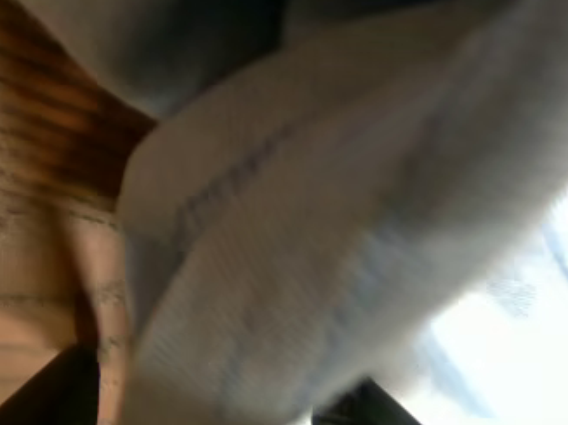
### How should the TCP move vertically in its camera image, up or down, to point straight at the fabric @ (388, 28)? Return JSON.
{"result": "up"}

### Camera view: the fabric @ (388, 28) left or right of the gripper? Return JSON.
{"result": "right"}

